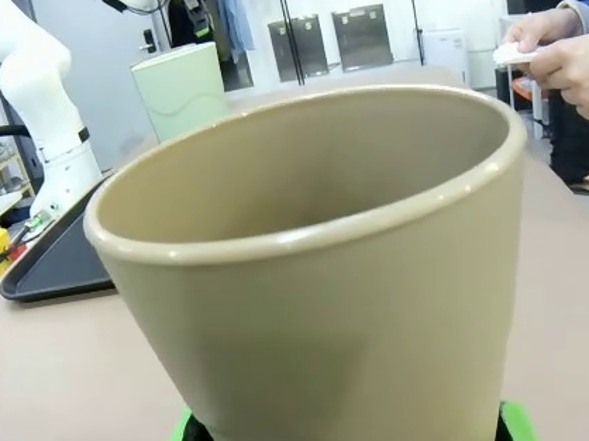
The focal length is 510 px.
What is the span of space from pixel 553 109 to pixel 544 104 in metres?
0.61

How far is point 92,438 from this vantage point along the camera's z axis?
0.845 feet

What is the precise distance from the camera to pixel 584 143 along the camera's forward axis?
2098 millimetres

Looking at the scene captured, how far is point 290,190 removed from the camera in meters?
0.14

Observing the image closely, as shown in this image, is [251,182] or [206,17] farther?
[206,17]

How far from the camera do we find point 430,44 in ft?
12.54

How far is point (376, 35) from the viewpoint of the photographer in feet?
12.99

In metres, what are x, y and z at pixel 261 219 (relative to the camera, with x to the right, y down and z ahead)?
(-0.009, 0.000, 0.139)

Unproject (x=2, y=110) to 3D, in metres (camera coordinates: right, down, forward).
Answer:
(-2.992, -1.174, 4.582)

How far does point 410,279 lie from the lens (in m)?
0.07

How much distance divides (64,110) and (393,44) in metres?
3.52

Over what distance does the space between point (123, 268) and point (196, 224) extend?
0.05 meters

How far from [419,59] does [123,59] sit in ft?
8.11

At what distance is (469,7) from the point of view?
12.371 ft

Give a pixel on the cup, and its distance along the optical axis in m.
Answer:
[329,331], 0.069 m

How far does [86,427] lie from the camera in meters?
0.27

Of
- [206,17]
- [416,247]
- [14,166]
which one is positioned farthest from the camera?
[14,166]
